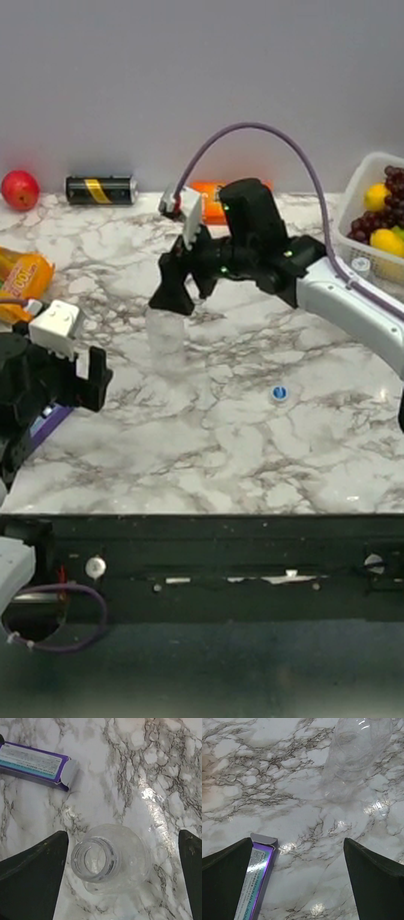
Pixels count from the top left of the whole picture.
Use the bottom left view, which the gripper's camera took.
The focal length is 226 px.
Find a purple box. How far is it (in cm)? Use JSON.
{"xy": [24, 762], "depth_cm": 36.7}
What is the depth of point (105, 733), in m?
0.404
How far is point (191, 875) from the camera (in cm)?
11.6
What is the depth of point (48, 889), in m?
0.115
